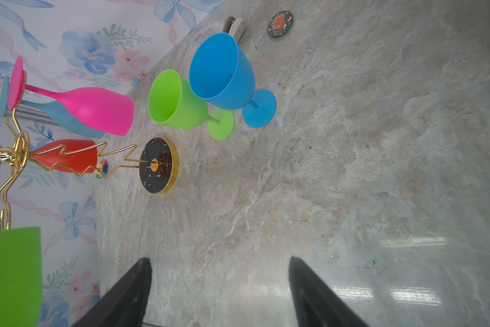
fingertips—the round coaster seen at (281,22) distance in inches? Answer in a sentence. The gap between the jaw tips and the round coaster seen at (281,22) is about 16.9 in.
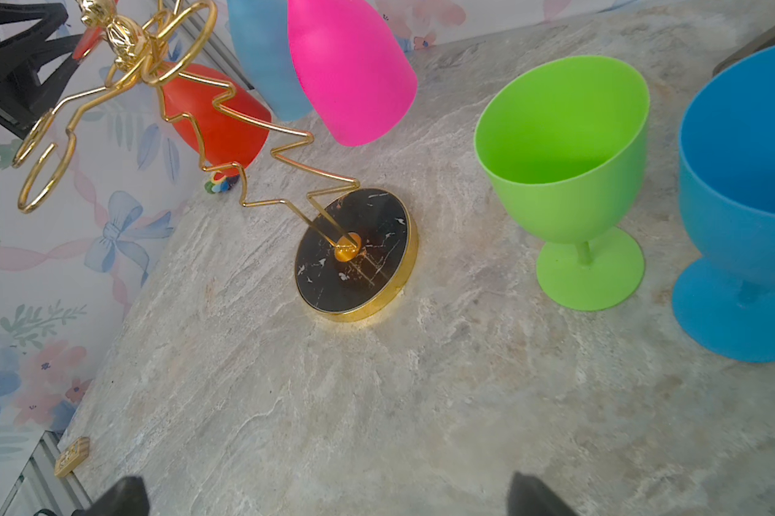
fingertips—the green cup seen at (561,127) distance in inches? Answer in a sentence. The gap between the jaw tips and the green cup seen at (561,127) is about 10.1 in.
